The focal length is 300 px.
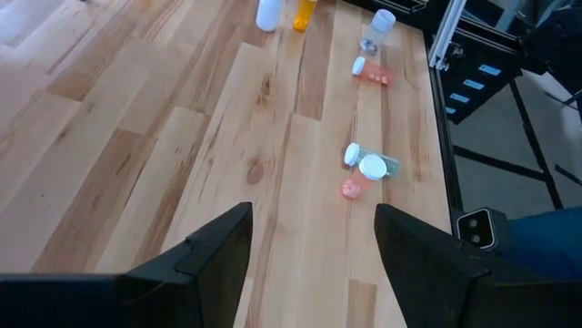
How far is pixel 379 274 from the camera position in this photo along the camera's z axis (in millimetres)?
308

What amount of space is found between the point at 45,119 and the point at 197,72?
168mm

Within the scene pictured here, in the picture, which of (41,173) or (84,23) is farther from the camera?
(84,23)

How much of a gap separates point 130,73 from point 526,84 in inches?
108.71

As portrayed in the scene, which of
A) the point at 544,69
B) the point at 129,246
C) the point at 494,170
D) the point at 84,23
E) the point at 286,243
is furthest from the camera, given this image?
the point at 494,170

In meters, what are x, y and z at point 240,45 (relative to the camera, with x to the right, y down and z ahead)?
(-0.074, -0.172, 0.417)

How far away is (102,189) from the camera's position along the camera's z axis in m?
0.275

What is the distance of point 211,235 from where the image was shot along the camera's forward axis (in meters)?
0.076

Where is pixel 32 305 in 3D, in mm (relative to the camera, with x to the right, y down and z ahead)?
(-31, 16, 34)

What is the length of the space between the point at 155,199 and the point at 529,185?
205.7cm

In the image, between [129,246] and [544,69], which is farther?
[544,69]

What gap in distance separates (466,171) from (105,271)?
1738mm

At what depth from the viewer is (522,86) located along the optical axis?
7.160ft

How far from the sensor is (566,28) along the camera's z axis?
51.8cm

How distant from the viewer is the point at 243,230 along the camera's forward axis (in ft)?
0.290

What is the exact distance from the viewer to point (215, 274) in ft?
0.215

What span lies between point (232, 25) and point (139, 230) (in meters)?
0.317

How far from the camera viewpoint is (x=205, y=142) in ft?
1.073

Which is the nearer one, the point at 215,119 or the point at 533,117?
the point at 215,119

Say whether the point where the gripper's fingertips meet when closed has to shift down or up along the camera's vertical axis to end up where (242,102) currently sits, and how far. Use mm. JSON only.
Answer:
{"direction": "up", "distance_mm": 99}

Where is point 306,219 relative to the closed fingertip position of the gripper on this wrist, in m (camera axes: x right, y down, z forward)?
(0.004, 0.037, 0.206)

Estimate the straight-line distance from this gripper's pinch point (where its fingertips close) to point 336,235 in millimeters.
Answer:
216

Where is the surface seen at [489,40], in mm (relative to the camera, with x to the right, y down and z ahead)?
(392, -250, 580)

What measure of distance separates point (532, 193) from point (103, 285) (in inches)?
84.26

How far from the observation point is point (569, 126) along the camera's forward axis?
2.104m

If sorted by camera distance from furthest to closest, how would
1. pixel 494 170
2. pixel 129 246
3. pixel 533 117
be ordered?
pixel 533 117, pixel 494 170, pixel 129 246

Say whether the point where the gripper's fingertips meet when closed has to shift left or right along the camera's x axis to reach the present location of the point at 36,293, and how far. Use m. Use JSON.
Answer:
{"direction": "left", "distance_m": 0.040}
